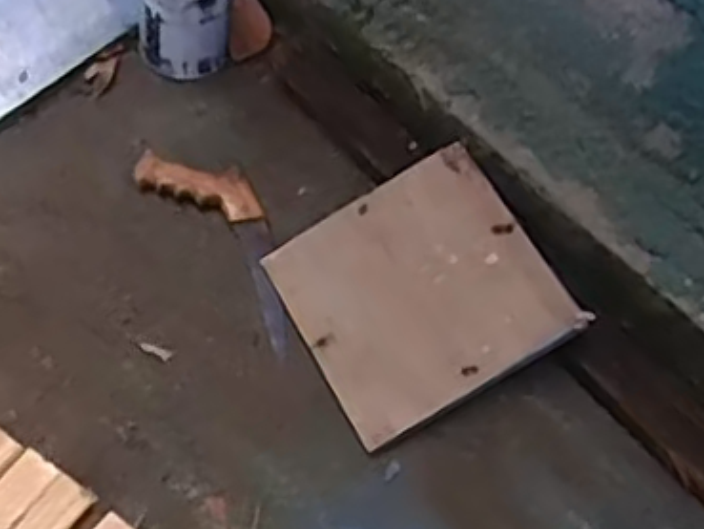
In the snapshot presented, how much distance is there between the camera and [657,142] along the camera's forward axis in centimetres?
104.9

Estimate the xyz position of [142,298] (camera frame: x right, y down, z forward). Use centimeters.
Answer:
(-22.7, 3.7, 114.7)

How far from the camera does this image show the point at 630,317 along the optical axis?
108.8 centimetres

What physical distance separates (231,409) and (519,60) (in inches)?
18.54

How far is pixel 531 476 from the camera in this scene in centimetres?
104.2

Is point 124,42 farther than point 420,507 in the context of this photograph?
Yes

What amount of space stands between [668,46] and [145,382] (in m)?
0.60

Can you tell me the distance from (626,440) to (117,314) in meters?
0.54

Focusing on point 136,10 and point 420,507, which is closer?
point 420,507

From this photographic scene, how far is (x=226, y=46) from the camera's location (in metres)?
1.28

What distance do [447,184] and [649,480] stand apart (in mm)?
356

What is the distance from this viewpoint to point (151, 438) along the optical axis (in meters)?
1.07

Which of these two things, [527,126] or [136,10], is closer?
[527,126]

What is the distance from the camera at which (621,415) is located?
1.07 metres

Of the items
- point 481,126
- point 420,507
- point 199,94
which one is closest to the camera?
point 420,507

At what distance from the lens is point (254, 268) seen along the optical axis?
114.7 cm

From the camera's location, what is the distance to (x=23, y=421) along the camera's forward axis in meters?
1.07

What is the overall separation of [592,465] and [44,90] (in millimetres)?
768

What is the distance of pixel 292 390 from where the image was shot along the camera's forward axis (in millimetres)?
1080

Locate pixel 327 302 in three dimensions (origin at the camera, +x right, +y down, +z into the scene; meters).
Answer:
(-0.026, 0.040, 1.105)

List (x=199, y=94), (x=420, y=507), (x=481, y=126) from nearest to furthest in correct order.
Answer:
1. (x=420, y=507)
2. (x=481, y=126)
3. (x=199, y=94)

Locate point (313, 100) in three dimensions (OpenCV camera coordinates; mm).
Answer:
(-45, -190, 1241)

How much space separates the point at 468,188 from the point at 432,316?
0.453 feet
